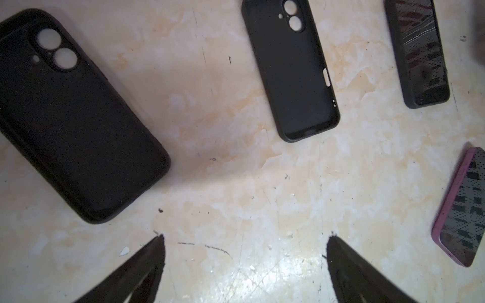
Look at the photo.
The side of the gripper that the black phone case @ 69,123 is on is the left.
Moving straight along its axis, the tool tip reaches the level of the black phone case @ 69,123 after 2.7 inches.
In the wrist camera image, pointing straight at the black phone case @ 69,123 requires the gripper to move up.
